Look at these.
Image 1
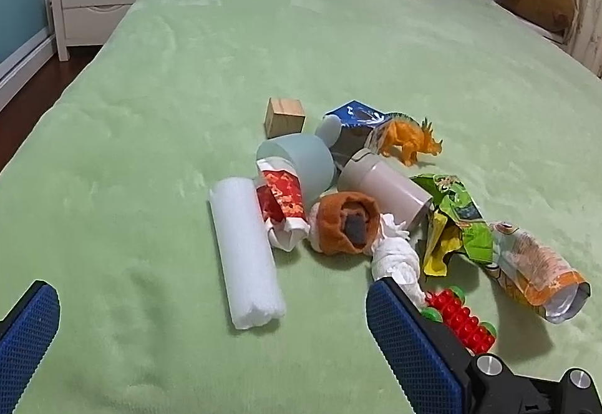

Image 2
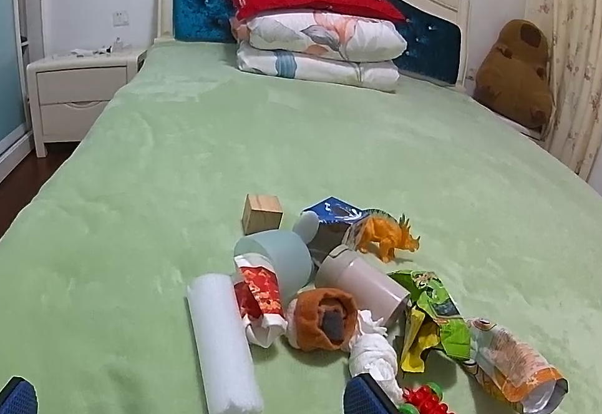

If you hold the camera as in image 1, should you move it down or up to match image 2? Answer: up
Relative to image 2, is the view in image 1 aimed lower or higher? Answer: lower
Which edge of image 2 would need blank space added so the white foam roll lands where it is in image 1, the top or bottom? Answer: bottom
